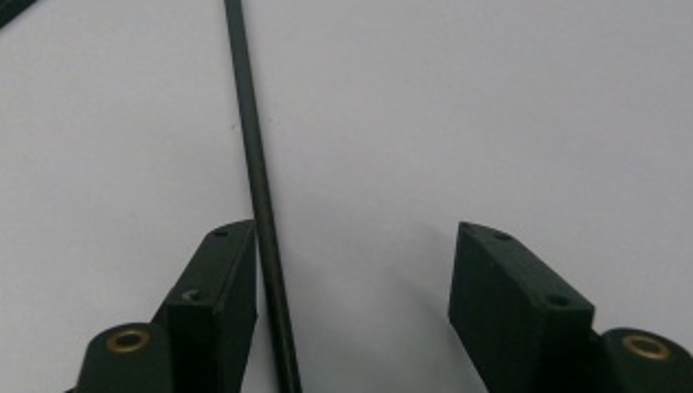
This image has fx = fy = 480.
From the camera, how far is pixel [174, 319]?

2.6 inches

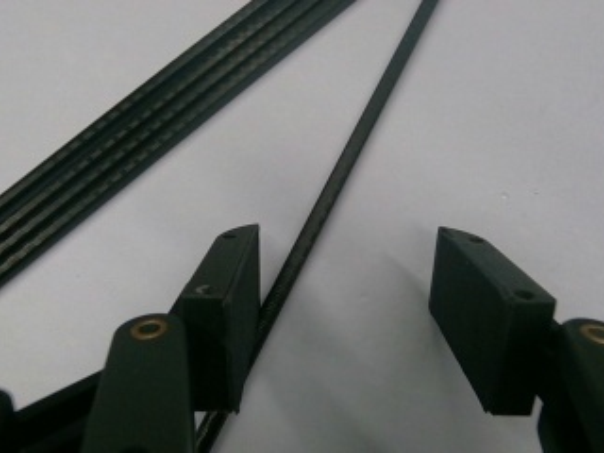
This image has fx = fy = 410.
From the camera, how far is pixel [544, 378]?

2.6 inches

